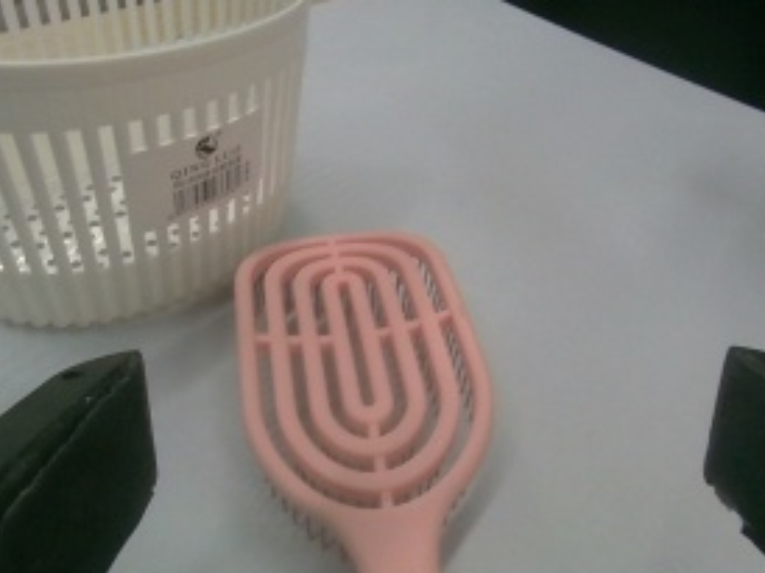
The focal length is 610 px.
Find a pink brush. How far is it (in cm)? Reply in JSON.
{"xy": [367, 392], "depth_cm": 19.4}
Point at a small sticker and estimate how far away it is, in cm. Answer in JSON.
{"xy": [188, 174], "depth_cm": 19.0}
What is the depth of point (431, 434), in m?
0.172
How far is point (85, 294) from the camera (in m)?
0.204
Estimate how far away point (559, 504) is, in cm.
20.4
